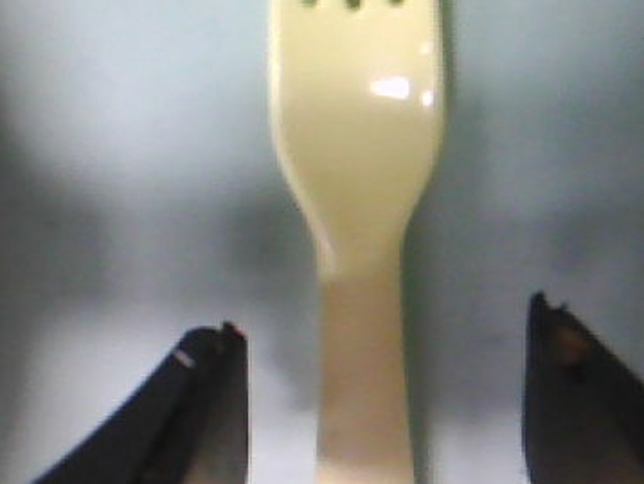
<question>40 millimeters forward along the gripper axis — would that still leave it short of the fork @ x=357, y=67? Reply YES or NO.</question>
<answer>NO.</answer>
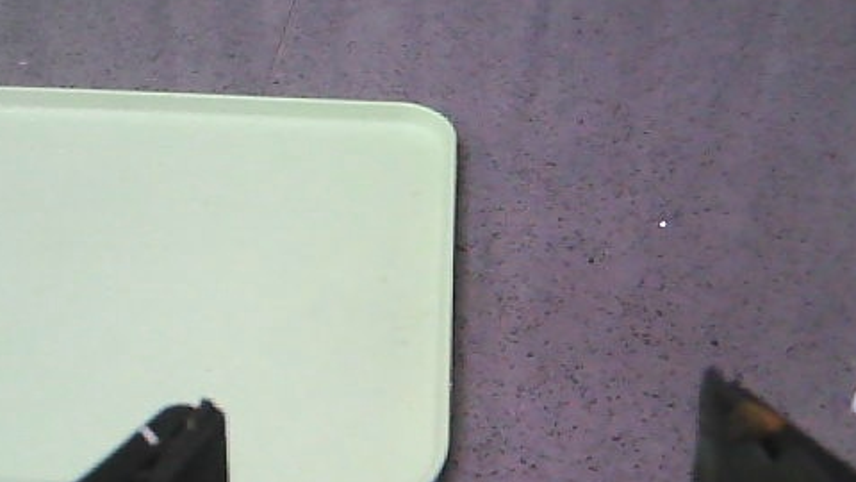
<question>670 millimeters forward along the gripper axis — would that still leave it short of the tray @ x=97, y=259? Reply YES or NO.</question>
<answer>NO.</answer>
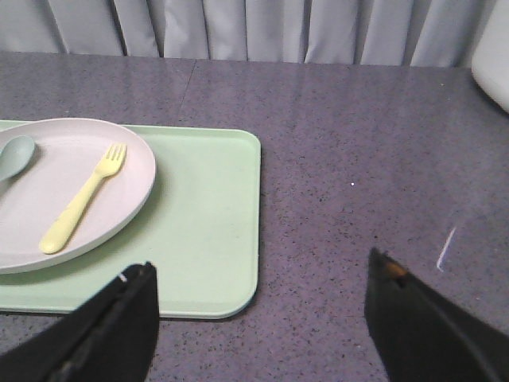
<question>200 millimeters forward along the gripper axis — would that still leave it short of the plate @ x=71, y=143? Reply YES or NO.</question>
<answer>YES.</answer>
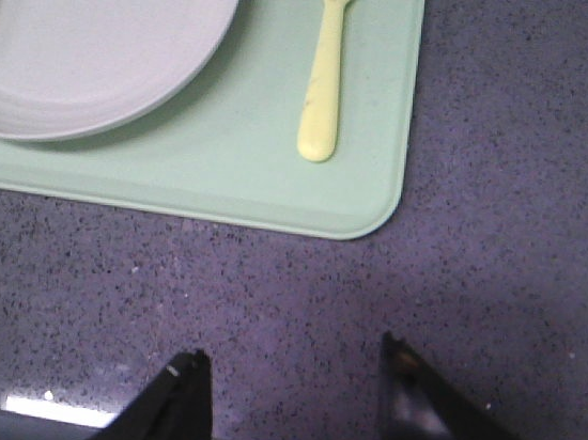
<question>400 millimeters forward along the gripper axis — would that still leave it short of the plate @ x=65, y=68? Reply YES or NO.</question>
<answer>NO.</answer>
